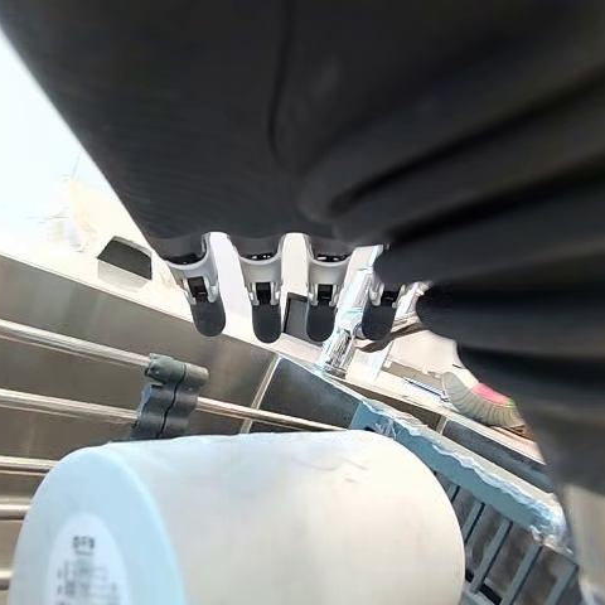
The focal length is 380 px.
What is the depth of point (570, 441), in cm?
7.0
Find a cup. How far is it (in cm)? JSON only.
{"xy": [252, 516], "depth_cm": 9.9}
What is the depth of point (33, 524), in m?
0.116
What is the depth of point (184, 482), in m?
0.099
